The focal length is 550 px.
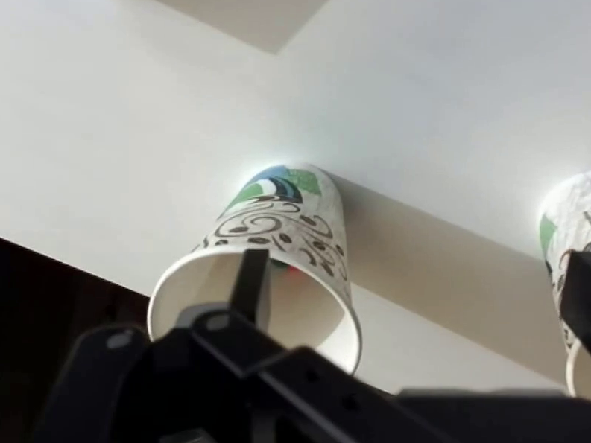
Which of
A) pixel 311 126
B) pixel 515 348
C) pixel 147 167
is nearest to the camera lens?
pixel 311 126

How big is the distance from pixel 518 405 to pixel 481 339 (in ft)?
0.899

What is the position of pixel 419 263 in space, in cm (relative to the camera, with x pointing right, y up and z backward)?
(7.5, -2.5, -32.8)

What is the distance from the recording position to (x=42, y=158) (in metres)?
0.326

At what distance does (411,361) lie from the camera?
367 mm

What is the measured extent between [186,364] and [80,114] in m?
0.235

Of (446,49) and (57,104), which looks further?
(57,104)

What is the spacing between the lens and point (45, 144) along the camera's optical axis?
32.0 cm

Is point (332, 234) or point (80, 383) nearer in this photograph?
point (80, 383)

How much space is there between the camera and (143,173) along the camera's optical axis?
0.321 m

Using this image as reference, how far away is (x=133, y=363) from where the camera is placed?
10.1cm

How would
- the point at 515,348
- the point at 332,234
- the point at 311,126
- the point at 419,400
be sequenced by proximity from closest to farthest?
the point at 419,400 < the point at 332,234 < the point at 311,126 < the point at 515,348

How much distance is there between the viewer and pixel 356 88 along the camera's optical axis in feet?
0.919

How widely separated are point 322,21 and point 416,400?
0.215 metres

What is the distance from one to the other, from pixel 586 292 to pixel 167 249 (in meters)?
0.256

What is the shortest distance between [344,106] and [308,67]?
2.8 centimetres

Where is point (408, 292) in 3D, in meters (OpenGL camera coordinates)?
(0.071, -0.045, -0.340)

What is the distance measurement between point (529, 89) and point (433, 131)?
51mm

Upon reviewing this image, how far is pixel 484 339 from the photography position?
0.351m

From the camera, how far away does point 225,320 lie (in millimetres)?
116

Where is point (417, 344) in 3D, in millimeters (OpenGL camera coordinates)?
(81, -81, -359)

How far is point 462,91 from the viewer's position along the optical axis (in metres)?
0.274

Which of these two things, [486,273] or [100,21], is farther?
[486,273]
